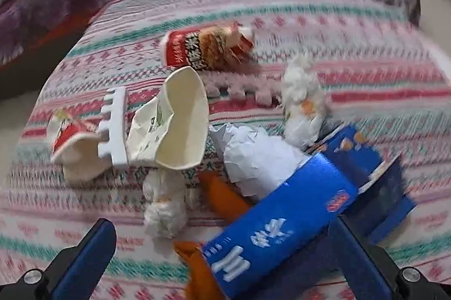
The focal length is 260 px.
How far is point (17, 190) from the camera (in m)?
0.25
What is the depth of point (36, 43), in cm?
56.8
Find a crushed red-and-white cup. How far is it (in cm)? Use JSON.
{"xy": [69, 138], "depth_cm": 21.5}
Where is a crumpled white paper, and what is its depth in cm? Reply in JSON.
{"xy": [257, 159], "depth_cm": 18.5}
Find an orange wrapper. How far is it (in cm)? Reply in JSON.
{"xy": [201, 275], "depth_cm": 17.4}
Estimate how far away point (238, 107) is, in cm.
25.9
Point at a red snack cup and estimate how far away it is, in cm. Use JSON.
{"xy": [206, 47], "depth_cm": 25.9}
